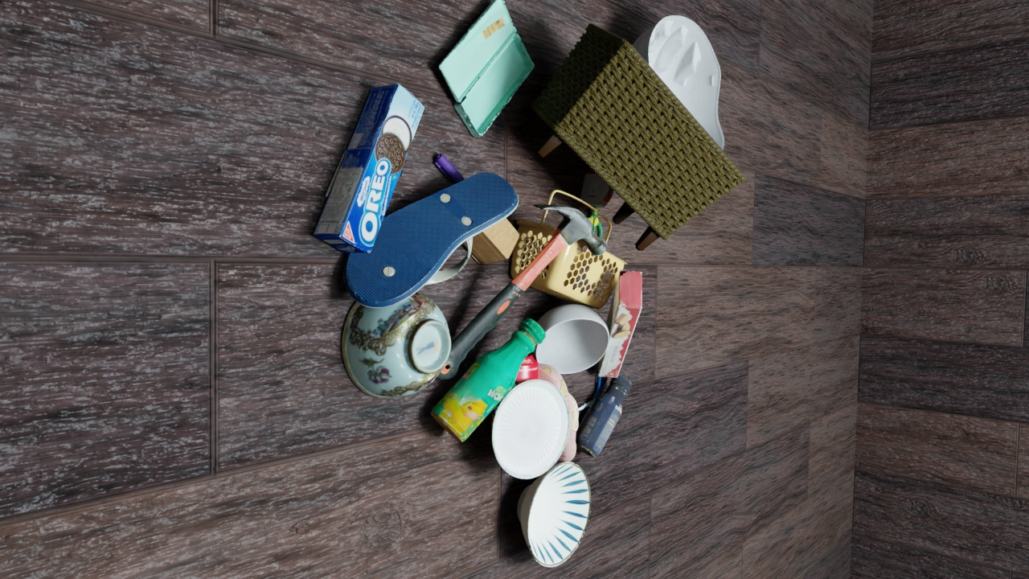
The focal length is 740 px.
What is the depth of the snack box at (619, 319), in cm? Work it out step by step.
Edges: (633, 270), (613, 378)
Physical size ≈ 19.4 cm
Size in pixels = √((633 − 613)² + (378 − 270)²) = 110 px
Depth = focal length × physical size ÷ size in pixels = 740 × 19.4 ÷ 110 = 130.5 cm
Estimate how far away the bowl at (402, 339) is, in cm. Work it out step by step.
Edges: (340, 345), (450, 345)
Physical size ≈ 14.9 cm
Size in pixels = 450 − 340 = 110 px
Depth = focal length × physical size ÷ size in pixels = 740 × 14.9 ÷ 110 = 100.2 cm
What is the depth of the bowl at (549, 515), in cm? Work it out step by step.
Edges: (556, 464), (556, 566)
Physical size ≈ 17.8 cm
Size in pixels = 566 − 464 = 102 px
Depth = focal length × physical size ÷ size in pixels = 740 × 17.8 ÷ 102 = 129.1 cm
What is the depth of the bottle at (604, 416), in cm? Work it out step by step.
Edges: (624, 377), (584, 450)
Physical size ≈ 15.8 cm
Size in pixels = √((624 − 584)² + (450 − 377)²) = 83 px
Depth = focal length × physical size ÷ size in pixels = 740 × 15.8 ÷ 83 = 140.9 cm
